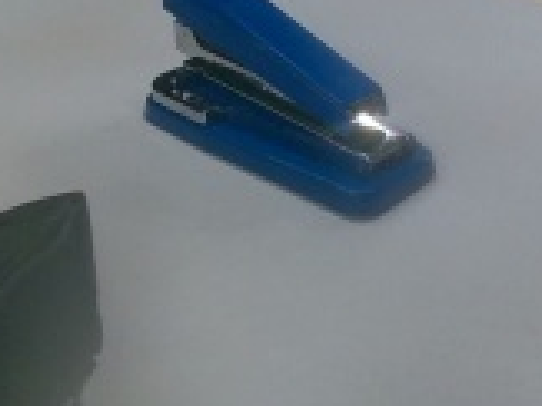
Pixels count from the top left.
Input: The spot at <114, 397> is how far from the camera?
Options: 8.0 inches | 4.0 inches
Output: 8.0 inches
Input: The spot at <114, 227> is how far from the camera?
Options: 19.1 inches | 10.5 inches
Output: 10.5 inches
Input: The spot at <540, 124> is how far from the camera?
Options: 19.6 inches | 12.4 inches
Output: 12.4 inches
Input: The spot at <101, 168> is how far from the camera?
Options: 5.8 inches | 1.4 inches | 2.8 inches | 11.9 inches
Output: 11.9 inches
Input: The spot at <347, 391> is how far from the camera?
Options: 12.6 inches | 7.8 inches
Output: 7.8 inches
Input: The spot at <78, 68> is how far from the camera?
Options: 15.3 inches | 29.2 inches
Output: 15.3 inches
